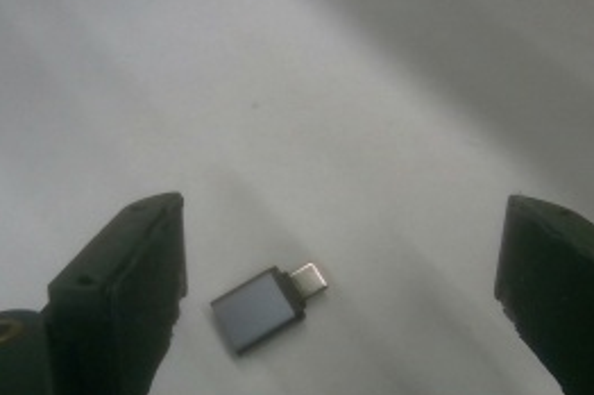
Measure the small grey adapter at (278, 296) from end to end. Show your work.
Real size ~ 2.8 cm
Endpoints: (221, 330), (320, 273)
Apparent size = sqrt((320 - 221)**2 + (330 - 273)**2) = 114 px
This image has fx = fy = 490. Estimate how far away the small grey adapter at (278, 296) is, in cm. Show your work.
Distance = focal length * real size / apparent size = 490 * 2.8 / 114 = 12.0 cm
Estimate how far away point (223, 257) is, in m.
0.128
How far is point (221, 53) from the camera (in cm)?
15.3
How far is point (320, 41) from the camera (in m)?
0.154
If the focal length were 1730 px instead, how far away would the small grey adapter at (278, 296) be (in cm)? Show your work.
Distance = focal length * real size / apparent size = 1730 * 2.8 / 114 = 42.5 cm
